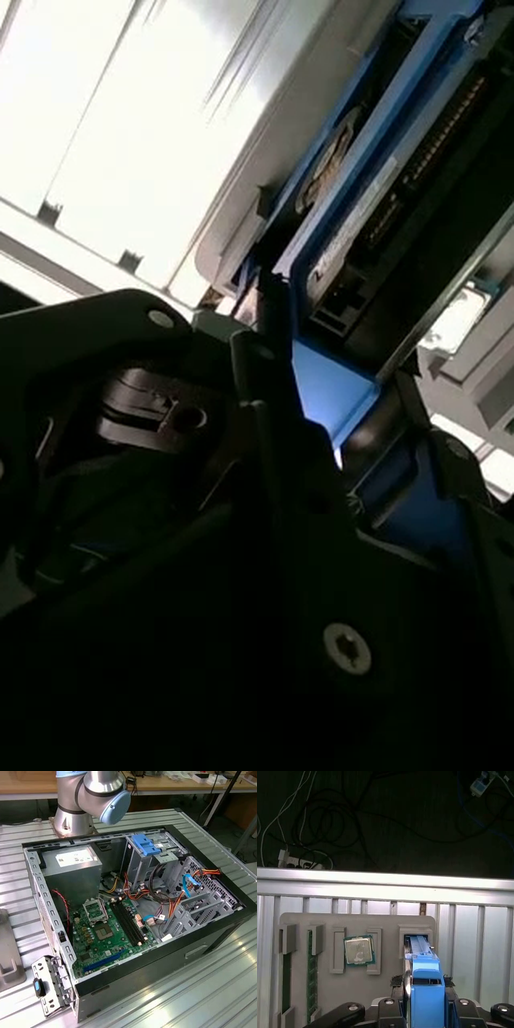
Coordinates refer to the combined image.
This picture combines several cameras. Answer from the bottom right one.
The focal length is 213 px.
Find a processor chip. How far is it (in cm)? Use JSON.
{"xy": [358, 950], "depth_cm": 26.5}
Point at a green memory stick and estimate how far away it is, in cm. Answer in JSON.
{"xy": [312, 970], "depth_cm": 26.7}
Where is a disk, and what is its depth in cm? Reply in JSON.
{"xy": [425, 976], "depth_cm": 13.2}
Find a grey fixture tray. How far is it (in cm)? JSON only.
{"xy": [299, 923], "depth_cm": 27.3}
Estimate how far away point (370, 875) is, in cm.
28.4
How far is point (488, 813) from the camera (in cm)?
108.0
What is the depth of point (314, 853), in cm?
108.9
